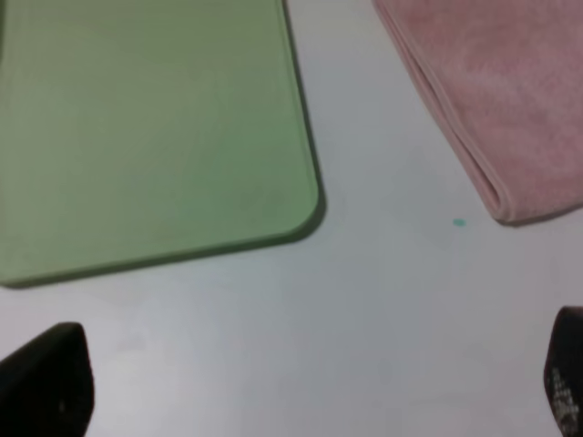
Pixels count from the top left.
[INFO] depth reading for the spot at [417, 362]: 36.4 cm
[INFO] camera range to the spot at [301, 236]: 40.9 cm
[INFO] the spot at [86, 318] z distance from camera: 39.2 cm
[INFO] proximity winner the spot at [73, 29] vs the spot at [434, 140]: The spot at [434, 140]
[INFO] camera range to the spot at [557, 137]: 42.1 cm
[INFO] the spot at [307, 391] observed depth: 36.0 cm
